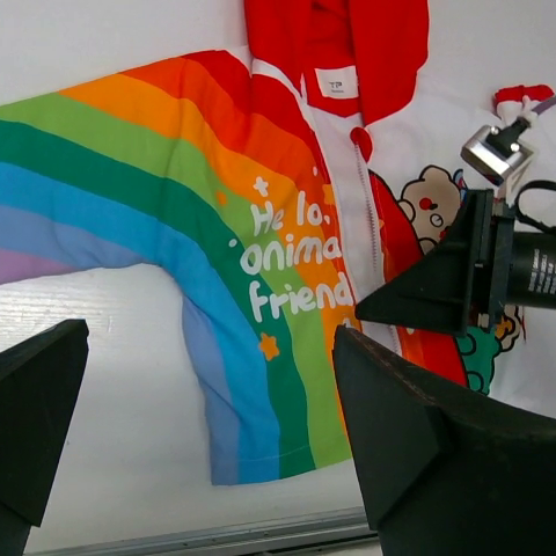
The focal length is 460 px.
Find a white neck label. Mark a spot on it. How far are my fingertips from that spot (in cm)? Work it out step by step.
Where the fingertips would meet: pixel (207, 333), depth ≈ 14.9 cm
White neck label: pixel (336, 81), depth ≈ 45.2 cm
Ahead = object depth - fingertip depth = 45.2 - 14.9 = 30.3 cm
Right of the fingertips ≈ 11.7 cm
Down from the fingertips ≈ -21.7 cm
Total distance = √(ahead² + right² + down²) = √(30.3² + 11.7² + (-21.7)²) = 39.1 cm
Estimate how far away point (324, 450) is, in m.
0.387
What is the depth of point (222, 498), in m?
0.362
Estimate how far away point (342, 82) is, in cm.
45.3
